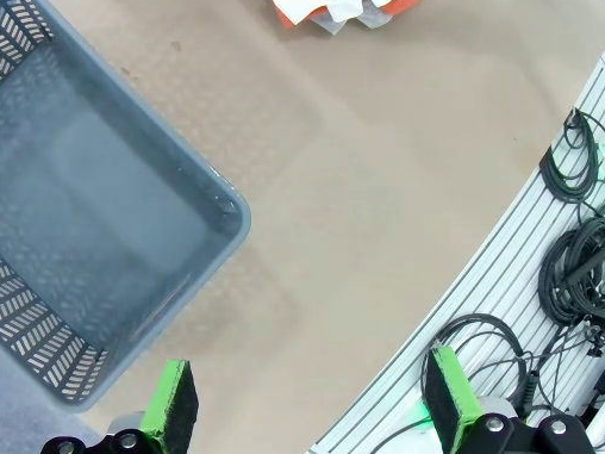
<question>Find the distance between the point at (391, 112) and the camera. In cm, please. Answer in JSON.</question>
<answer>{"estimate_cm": 46.2}</answer>
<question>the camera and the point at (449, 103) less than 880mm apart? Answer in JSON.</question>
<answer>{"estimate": true}</answer>
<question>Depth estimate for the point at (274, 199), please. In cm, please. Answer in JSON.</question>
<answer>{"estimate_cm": 43.8}</answer>
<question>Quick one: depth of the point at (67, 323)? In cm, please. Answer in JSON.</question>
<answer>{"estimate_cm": 39.3}</answer>
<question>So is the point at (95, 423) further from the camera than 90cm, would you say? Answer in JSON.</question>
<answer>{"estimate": false}</answer>
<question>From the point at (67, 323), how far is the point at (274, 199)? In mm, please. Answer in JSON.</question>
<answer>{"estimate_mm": 254}</answer>
